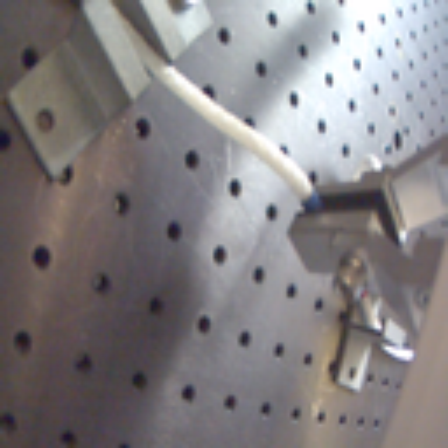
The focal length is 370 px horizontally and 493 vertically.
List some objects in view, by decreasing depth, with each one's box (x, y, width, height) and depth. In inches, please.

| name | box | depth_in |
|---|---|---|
| white cable | [119, 14, 196, 186] | 5.0 |
| metal bracket | [7, 0, 203, 178] | 4.8 |

